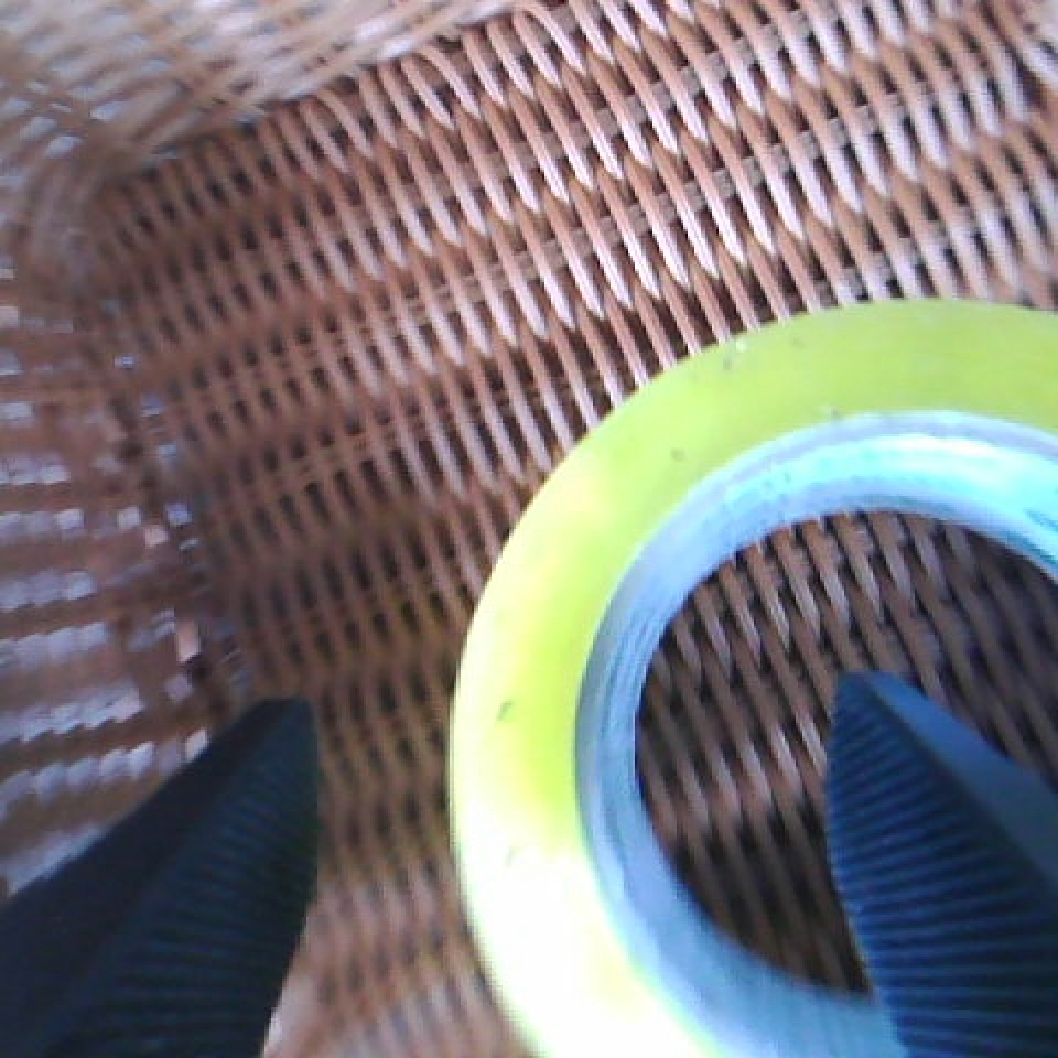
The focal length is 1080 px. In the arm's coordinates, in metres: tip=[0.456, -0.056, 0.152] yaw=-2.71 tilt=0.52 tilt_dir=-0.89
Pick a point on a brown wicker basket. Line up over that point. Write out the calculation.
Brown wicker basket: at (278, 281)
Where the gripper would land: (616, 770)
Gap right in the picture ≈ -0.070 m
Gap up in the picture ≈ 0.082 m
Picture right, in the arm's axes = (cos(yaw), sin(yaw)) = (cos(-2.71), sin(-2.71)) = (-0.908, -0.418)
Picture up, in the arm's axes = (-sin(yaw), cos(yaw)) = (0.418, -0.908)
Move = gap right × picture right + gap up × picture up = -0.070 × (-0.908, -0.418) + 0.082 × (0.418, -0.908) = (0.098, -0.045) m
Target = tip + move = (0.456, -0.056) + (0.098, -0.045) = (0.554, -0.101) m
Length of the move = √(0.098² + (-0.045)²) = 0.108 m
Already lined up (within 0.02 m)? 0.108 ≥ 0.02, so no
